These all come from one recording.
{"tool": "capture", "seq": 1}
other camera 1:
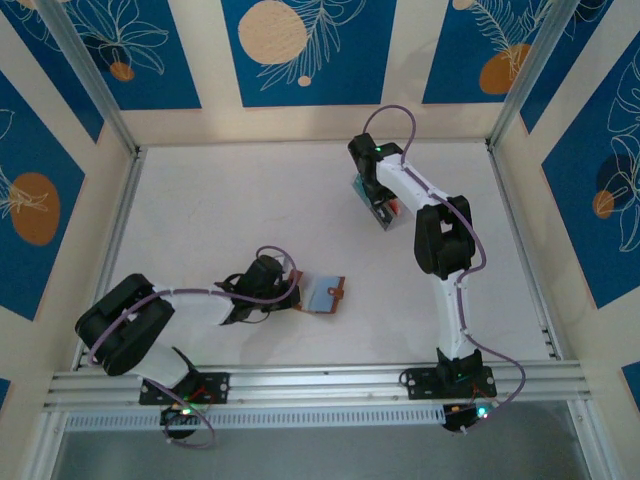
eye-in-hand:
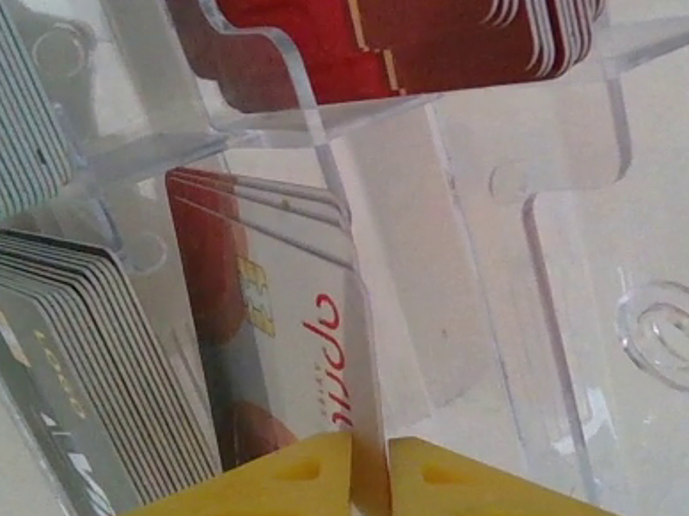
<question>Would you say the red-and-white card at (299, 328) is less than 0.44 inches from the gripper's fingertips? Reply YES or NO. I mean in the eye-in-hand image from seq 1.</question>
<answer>NO</answer>
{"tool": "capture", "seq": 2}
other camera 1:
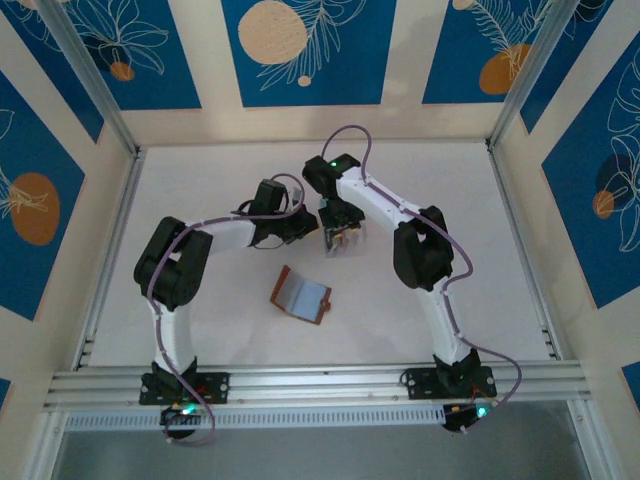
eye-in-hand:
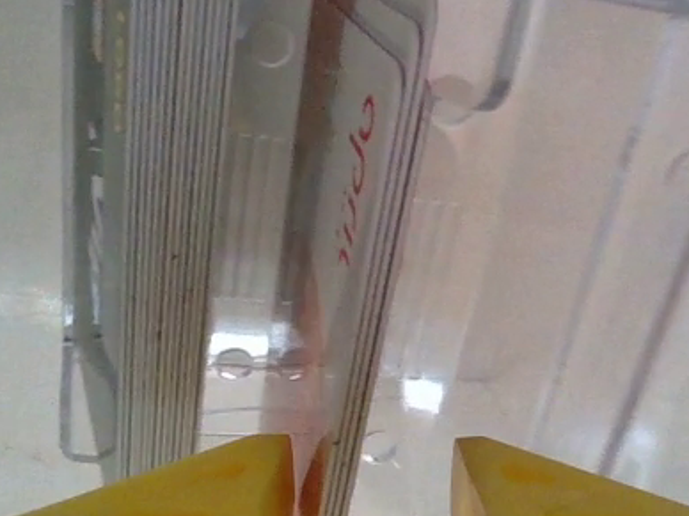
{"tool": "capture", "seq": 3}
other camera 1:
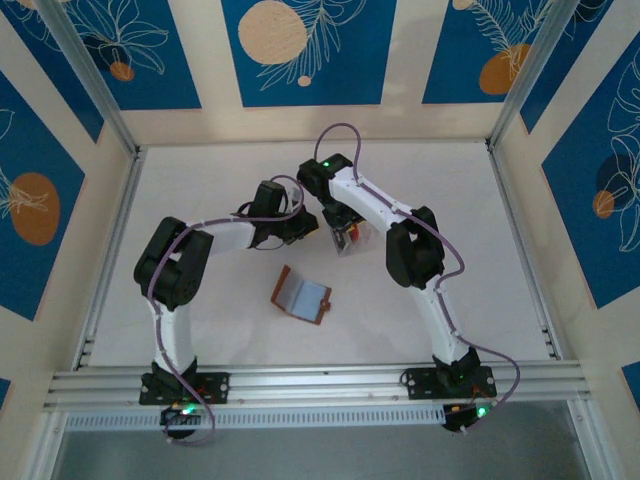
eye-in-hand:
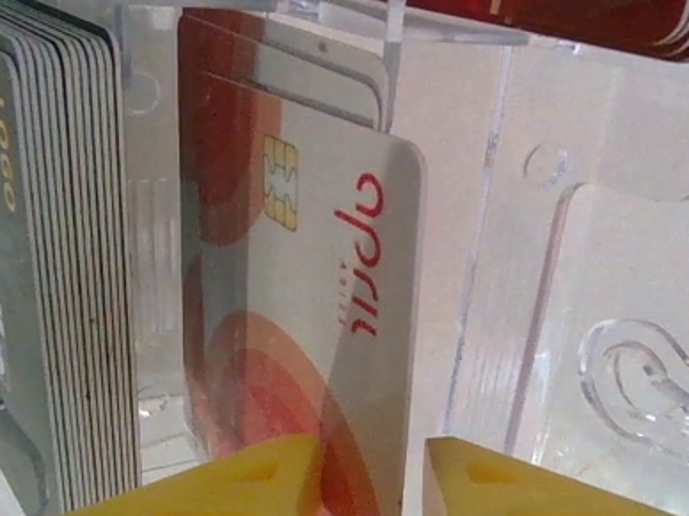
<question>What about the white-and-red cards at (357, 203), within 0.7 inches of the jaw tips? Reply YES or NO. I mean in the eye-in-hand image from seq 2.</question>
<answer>NO</answer>
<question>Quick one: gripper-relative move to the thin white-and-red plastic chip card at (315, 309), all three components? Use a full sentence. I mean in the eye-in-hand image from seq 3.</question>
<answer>Getting the fingertips onto the thin white-and-red plastic chip card at (315, 309) requires moving 0.3 inches to the left, 0.9 inches up and 0.1 inches forward.</answer>
